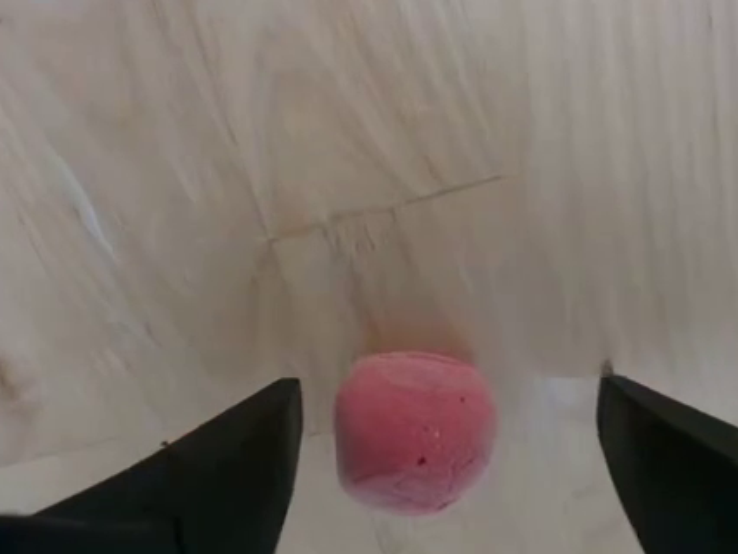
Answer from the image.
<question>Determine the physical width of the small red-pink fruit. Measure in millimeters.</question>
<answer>29 millimetres</answer>
